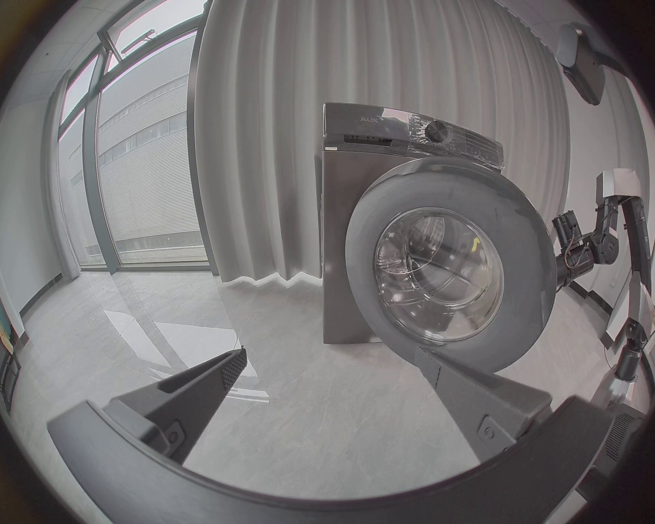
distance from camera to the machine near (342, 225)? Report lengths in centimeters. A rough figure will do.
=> That's 49 centimeters.
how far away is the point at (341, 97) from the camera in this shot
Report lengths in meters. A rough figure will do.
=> Close to 0.71 meters.
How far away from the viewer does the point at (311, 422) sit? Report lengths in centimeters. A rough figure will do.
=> The camera is 45 centimeters from the point at (311, 422).
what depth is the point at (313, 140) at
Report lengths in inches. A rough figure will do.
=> I'd estimate 31 inches.
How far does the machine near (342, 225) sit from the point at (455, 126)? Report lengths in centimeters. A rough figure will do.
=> 45 centimeters or so.
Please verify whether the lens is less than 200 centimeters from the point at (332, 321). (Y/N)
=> Y
